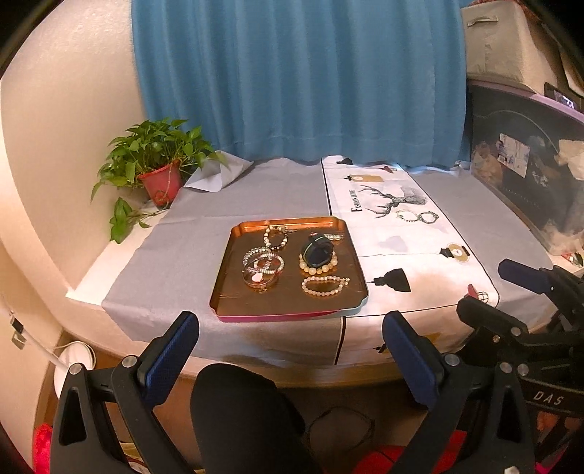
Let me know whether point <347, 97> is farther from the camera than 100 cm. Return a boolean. false
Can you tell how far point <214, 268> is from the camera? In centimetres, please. 42.2
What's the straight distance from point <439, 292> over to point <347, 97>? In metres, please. 0.685
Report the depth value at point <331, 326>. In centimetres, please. 31.1
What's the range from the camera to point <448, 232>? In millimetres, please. 439
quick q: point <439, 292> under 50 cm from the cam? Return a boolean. true
